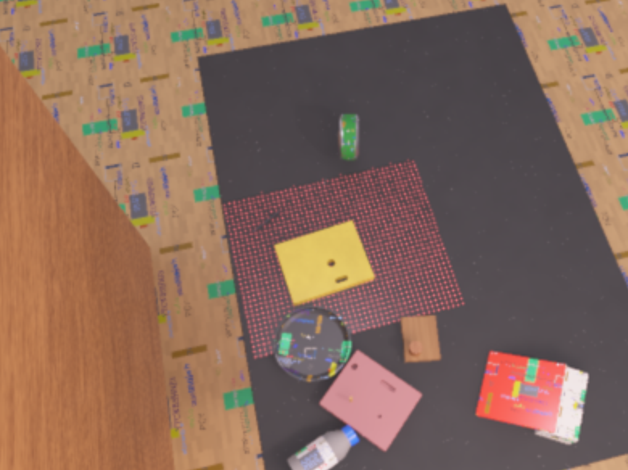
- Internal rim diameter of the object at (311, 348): 12 cm
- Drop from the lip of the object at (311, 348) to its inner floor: 1 cm
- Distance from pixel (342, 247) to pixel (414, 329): 20 cm
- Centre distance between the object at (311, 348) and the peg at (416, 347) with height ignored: 17 cm
